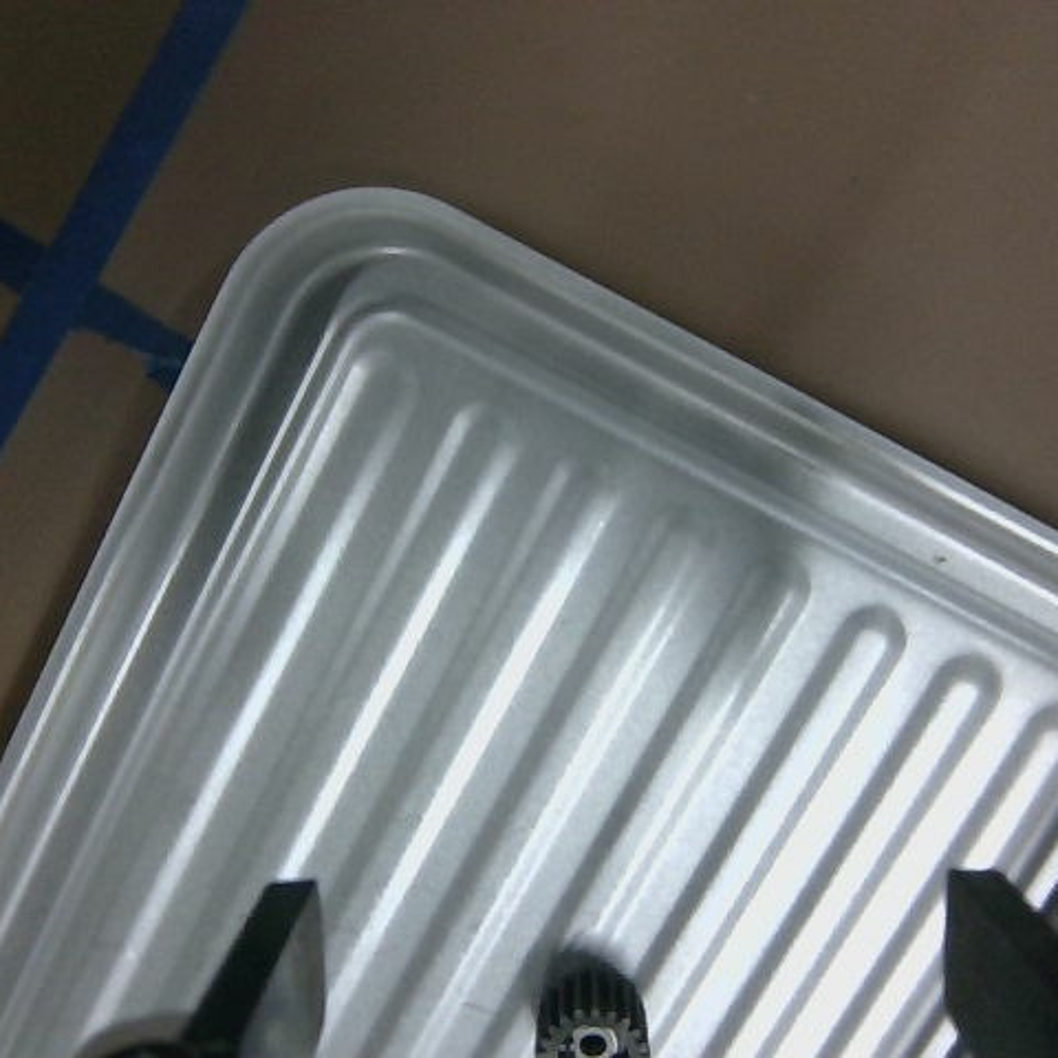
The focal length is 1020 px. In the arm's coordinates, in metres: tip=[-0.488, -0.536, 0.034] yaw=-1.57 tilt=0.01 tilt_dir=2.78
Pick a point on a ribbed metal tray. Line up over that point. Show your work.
Ribbed metal tray: at (499, 616)
Where the gripper would land: (616, 817)
Gap right in the picture ~ -0.022 m
Gap up in the picture ~ 0.040 m
Picture right, in the arm's axes = (cos(yaw), sin(yaw)) = (cos(-1.57), sin(-1.57)) = (0.001, -1.000)
Picture up, in the arm's axes = (-sin(yaw), cos(yaw)) = (1.000, 0.001)
Move = gap right * picture right + gap up * picture up = -0.022 * (0.001, -1.000) + 0.040 * (1.000, 0.001) = (0.040, 0.022) m
Goal = tip + move = (-0.488, -0.536) + (0.040, 0.022) = (-0.448, -0.514) m
Distance to move = sqrt(0.040**2 + 0.022**2) = 0.046 m
Lined up already (within 0.02 m)? 0.046 >= 0.02, so no
